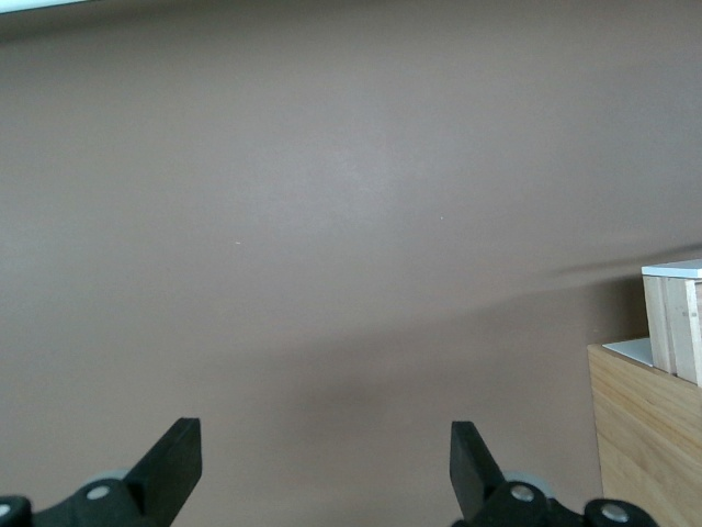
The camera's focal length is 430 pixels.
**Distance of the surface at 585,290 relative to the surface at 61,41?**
0.777 m

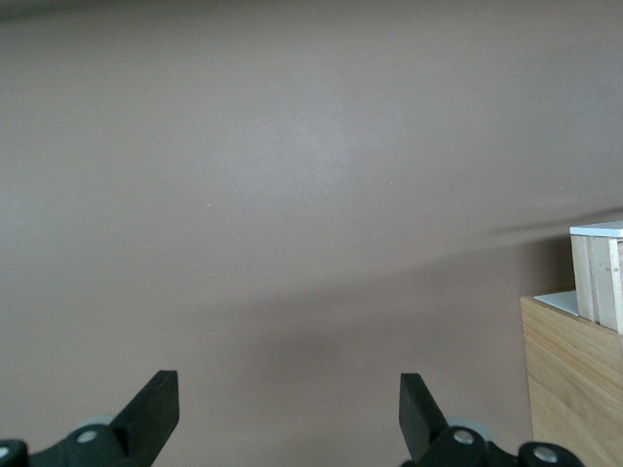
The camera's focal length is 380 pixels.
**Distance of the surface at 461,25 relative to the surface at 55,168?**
0.642 m

